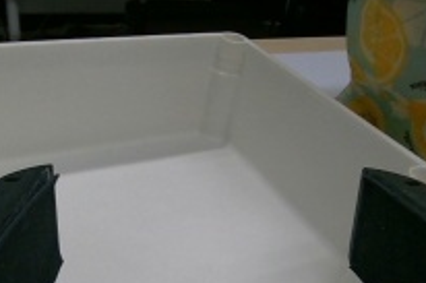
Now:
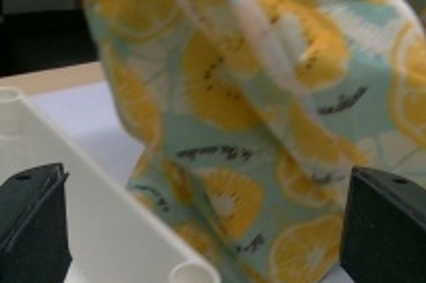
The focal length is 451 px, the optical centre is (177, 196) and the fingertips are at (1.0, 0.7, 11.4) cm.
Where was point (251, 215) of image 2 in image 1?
out of view
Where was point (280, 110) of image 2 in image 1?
out of view
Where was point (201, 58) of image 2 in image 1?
out of view
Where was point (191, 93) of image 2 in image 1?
out of view
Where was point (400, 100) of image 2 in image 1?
out of view
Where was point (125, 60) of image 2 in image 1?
[391, 1]
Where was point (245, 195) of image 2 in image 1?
out of view
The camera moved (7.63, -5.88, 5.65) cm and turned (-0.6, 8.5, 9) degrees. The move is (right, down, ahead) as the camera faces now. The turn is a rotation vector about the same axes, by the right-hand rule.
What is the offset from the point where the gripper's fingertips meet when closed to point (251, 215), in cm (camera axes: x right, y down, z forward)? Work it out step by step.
Same point in image 1: out of view, so can't triangulate
Depth ≈ 20.4 cm
Right of the camera = (x - centre x) × depth / focal length = (251 - 177) × 20.4 / 451 = 3.3 cm
Down from the camera = (y - centre y) × depth / focal length = (215 - 196) × 20.4 / 451 = 0.9 cm
Offset = (right, down, depth) - fingertips = (3.3, 0.9, 20.4) - (1.0, 0.7, 11.4) = (2.3, 0.2, 9.0) cm
Between the fingers? no
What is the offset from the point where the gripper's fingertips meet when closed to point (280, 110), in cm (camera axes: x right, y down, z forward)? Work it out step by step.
Same point in image 1: out of view, so can't triangulate
Depth ≈ 16.0 cm
Right of the camera = (x - centre x) × depth / focal length = (280 - 177) × 16.0 / 451 = 3.7 cm
Down from the camera = (y - centre y) × depth / focal length = (110 - 196) × 16.0 / 451 = -3.1 cm
Offset = (right, down, depth) - fingertips = (3.7, -3.1, 16.0) - (1.0, 0.7, 11.4) = (2.7, -3.8, 4.6) cm
Between the fingers? no
